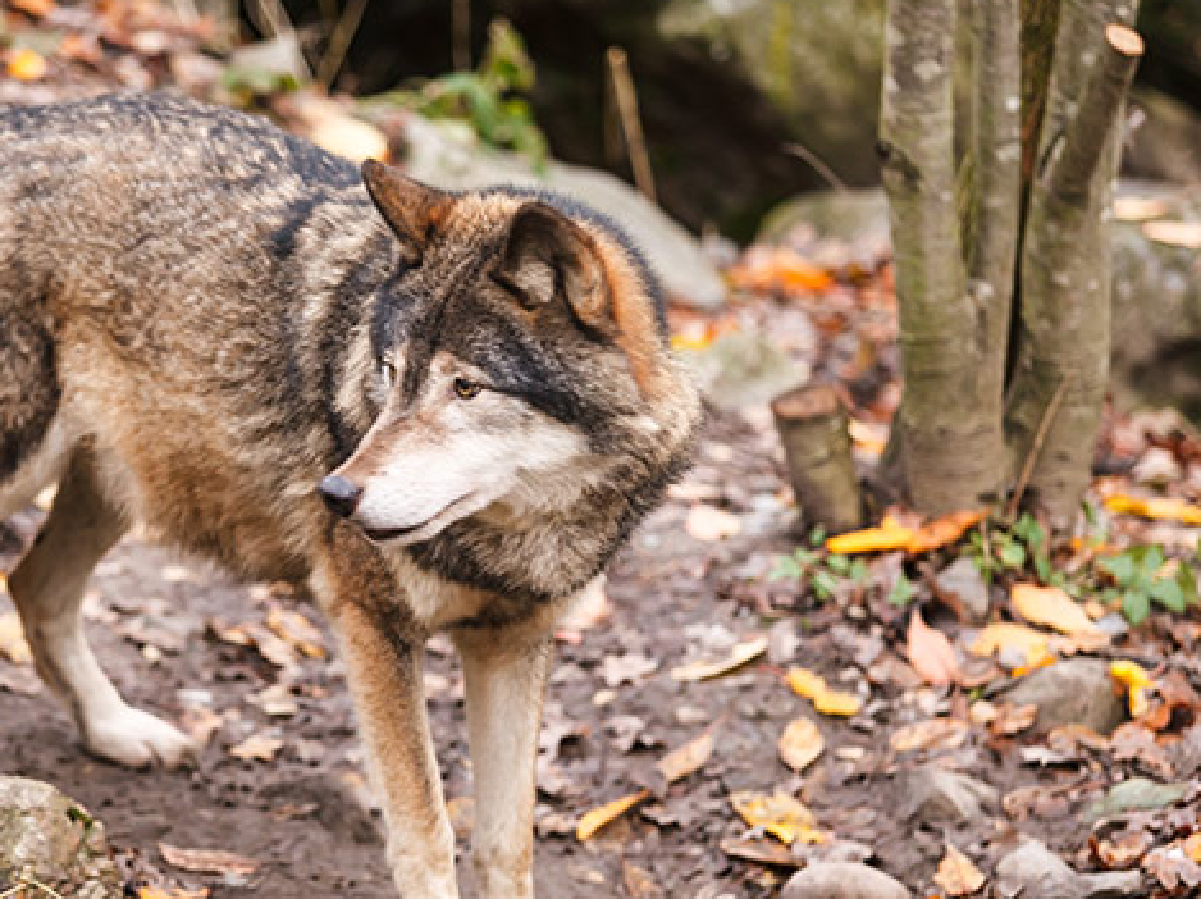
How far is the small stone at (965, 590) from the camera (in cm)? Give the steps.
Edge pixels: (945, 566), (986, 619)
Physical size ~ 23.7 cm
Apparent size = sqrt((986 - 945)**2 + (619 - 566)**2) = 67 px
Focal length ~ 1690 px
Depth = focal length * physical size / apparent size = 1690 * 23.7 / 67 = 597.8 cm
